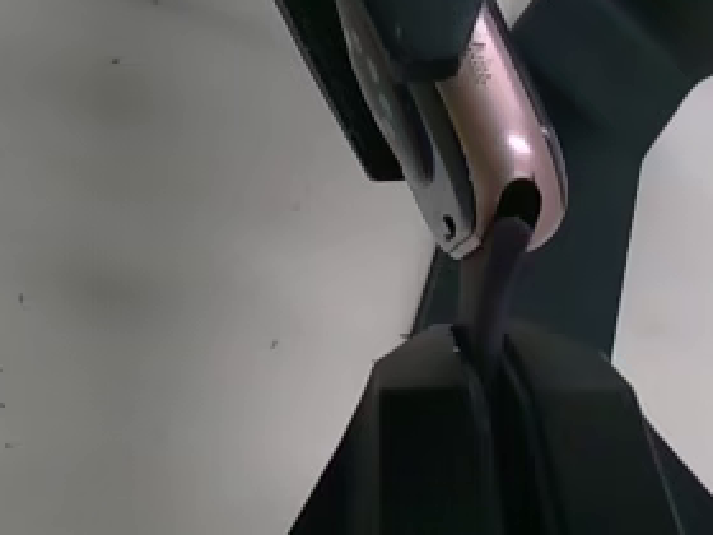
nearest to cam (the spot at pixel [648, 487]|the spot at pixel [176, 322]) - the spot at pixel [648, 487]
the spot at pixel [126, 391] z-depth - 161 mm
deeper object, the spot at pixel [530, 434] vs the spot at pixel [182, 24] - the spot at pixel [182, 24]
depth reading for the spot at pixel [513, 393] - 77 mm
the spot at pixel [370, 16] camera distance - 71 mm
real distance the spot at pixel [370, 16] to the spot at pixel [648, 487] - 38 mm
